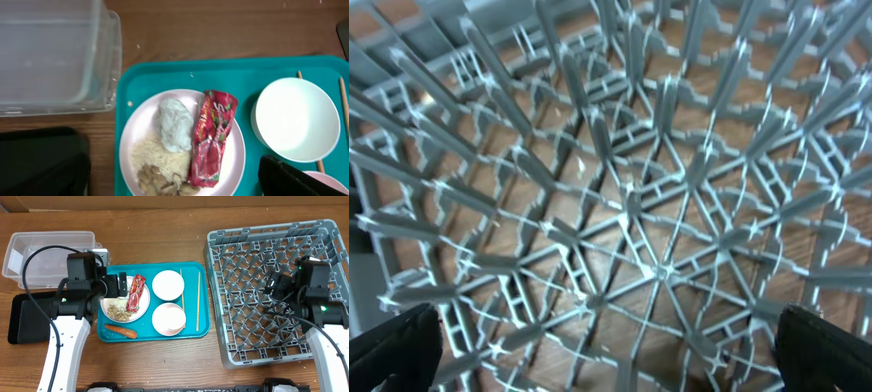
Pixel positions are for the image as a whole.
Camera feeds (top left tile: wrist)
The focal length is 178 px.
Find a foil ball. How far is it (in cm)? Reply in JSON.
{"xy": [175, 125], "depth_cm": 26.0}
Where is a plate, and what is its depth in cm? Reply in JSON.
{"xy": [135, 126], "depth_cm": 27.9}
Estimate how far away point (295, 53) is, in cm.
32.3
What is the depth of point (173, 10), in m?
0.34
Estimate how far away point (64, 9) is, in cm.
30.5
